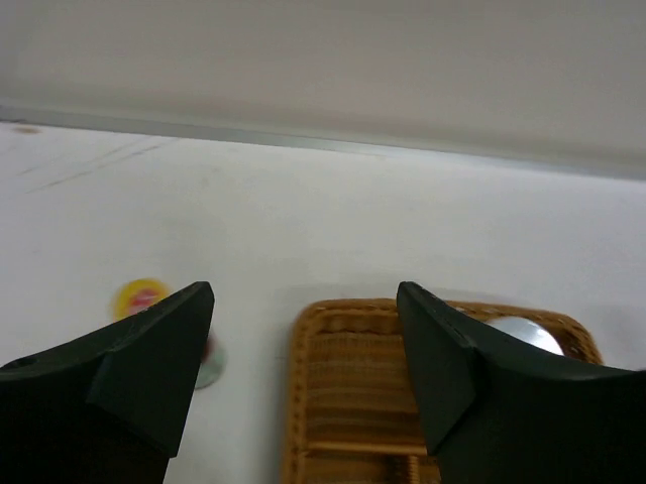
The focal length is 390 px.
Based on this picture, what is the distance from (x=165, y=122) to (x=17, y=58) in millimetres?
171

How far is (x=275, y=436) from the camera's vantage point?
368 millimetres

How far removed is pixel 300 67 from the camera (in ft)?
1.46

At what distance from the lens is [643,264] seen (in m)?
0.49

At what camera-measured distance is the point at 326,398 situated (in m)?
0.38

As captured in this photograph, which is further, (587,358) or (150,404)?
(587,358)

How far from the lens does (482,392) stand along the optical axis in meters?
0.07

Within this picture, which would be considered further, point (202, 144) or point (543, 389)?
point (202, 144)

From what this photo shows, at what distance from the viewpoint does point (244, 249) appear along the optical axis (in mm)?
449

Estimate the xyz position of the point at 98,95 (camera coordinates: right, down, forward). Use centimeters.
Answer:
(-27.9, -19.6, 50.0)

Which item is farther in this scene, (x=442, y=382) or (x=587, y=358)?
(x=587, y=358)

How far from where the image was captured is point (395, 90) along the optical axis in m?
0.47

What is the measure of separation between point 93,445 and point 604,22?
0.51 metres

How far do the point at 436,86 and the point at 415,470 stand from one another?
40.1 centimetres

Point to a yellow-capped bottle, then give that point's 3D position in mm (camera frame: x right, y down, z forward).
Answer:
(140, 298), at (-100, 29, 224)

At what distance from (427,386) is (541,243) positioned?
0.46 metres

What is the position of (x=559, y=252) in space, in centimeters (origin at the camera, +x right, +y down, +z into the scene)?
(30.5, 0.6, 48.8)

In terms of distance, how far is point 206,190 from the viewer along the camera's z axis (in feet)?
1.57
